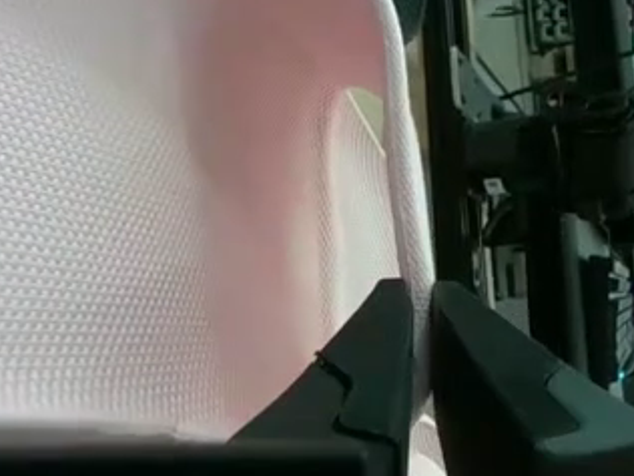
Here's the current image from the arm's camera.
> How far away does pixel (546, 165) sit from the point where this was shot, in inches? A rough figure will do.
18 inches.
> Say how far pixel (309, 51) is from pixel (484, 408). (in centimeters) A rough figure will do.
10 centimeters.
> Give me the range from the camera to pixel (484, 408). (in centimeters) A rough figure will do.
7 centimeters.
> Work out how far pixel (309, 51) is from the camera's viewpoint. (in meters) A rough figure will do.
0.14 meters.
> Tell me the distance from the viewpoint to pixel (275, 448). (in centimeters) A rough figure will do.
4 centimeters.
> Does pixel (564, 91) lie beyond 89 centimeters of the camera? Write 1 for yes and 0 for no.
0
